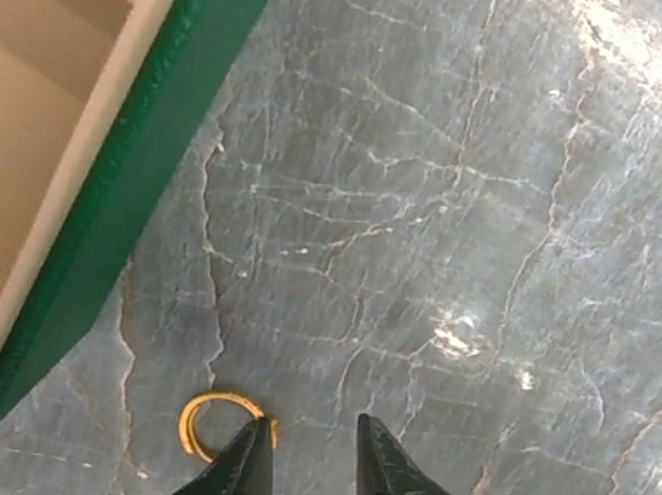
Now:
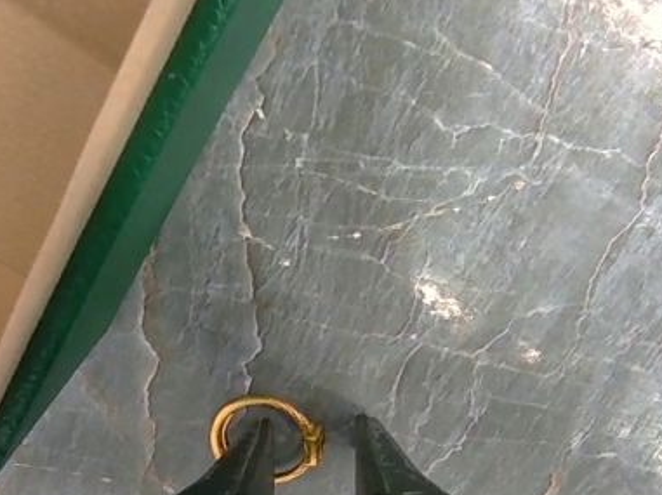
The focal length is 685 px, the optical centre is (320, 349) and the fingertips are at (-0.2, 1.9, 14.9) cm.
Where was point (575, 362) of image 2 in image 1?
[499, 364]
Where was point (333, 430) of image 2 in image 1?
[287, 423]
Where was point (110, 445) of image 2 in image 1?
[91, 433]
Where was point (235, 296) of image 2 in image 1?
[200, 302]
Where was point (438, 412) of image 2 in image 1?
[379, 408]
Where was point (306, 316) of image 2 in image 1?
[262, 321]
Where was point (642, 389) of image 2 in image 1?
[559, 390]
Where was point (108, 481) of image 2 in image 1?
[89, 467]
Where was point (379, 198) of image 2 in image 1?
[323, 220]
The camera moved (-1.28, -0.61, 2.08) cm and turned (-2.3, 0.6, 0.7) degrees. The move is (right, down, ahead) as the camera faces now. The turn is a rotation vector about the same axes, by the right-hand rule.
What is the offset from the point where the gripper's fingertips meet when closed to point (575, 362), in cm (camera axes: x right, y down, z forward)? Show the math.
Same point in image 1: (499, 364)
Lens distortion: small
With the camera's turn undone = (499, 364) rotated by (2.3, -0.6, -0.7) degrees = (491, 334)
Shift in x = 491 - 575 = -84 px
Pixels from centre = 491 - 320 = 171 px
Depth = (focal length * move right - pixels from centre * move ahead) / shift = (685 * (-1.28) - 171 * 2.08) / (-84) = (-876.8 - 355.68) / (-84) = -1232.48 / (-84) = 14.7 cm
Right of the camera = (x - centre x) * depth / focal length = (575 - 320) * 14.7 / 685 = 5.5 cm
Down from the camera = (y - centre y) * depth / focal length = (362 - 349) * 14.7 / 685 = 0.3 cm
From the fingertips = (right, down, depth) - fingertips = (5.5, 0.3, 14.7) - (-0.2, 1.9, 14.9) = (5.7, -1.6, -0.2) cm
Would the fingertips close on that exact spot? no
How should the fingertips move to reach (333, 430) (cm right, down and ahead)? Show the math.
Same point in image 1: (287, 423)
Lens distortion: small
With the camera's turn undone = (287, 423) rotated by (2.3, -0.6, -0.7) degrees = (281, 396)
Shift in x = 281 - 333 = -52 px
Pixels from centre = 281 - 320 = -39 px
Depth = (focal length * move right - pixels from centre * move ahead) / shift = (685 * (-1.28) - (-39) * 2.08) / (-52) = (-876.8 - (-81.12)) / (-52) = -795.68 / (-52) = 15.3 cm
Right of the camera = (x - centre x) * depth / focal length = (333 - 320) * 15.3 / 685 = 0.3 cm
Down from the camera = (y - centre y) * depth / focal length = (430 - 349) * 15.3 / 685 = 1.8 cm
From the fingertips = (right, down, depth) - fingertips = (0.3, 1.8, 15.3) - (-0.2, 1.9, 14.9) = (0.5, -0.1, 0.4) cm
Would the fingertips close on that exact spot? yes
